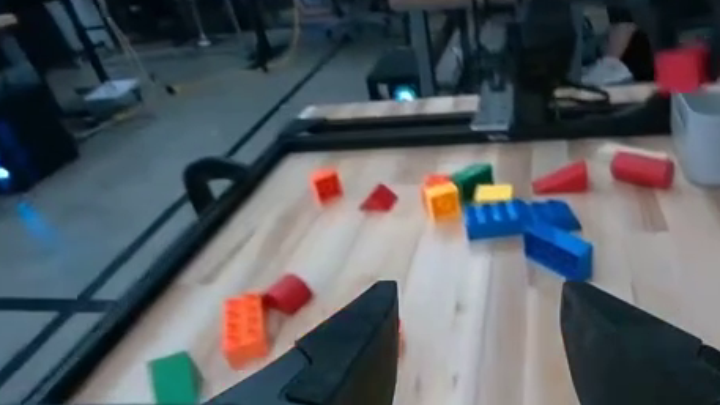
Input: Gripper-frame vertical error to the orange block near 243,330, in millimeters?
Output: 175 mm down.
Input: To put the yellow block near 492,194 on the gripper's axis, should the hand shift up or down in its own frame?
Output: Down.
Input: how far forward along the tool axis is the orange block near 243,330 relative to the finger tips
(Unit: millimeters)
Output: 265 mm.
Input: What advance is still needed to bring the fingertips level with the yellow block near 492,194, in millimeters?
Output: 425 mm.
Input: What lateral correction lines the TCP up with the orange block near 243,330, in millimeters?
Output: 166 mm to the left.
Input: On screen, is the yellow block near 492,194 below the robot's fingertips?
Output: No.
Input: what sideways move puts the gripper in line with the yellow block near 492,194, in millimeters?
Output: 53 mm to the right.
